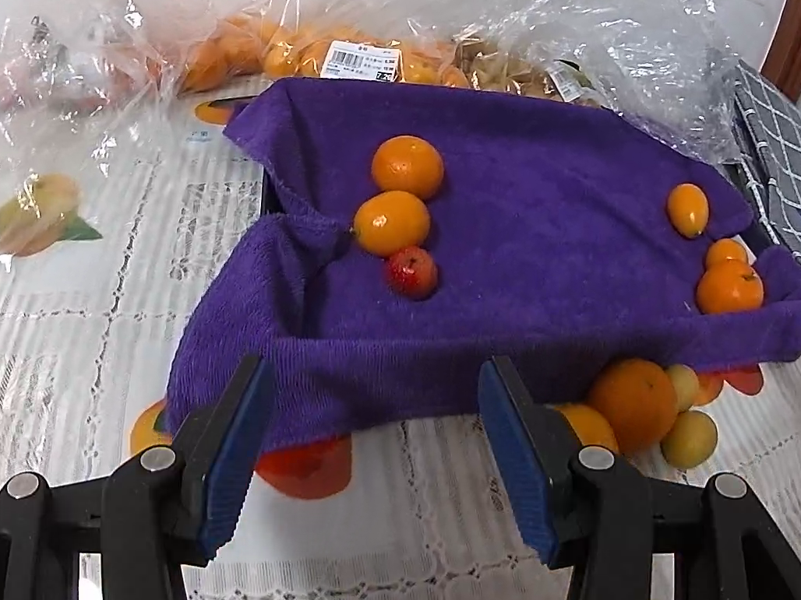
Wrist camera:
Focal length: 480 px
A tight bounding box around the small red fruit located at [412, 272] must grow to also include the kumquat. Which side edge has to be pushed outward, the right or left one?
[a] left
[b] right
[b] right
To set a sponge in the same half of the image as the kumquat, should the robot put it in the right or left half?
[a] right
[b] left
[a] right
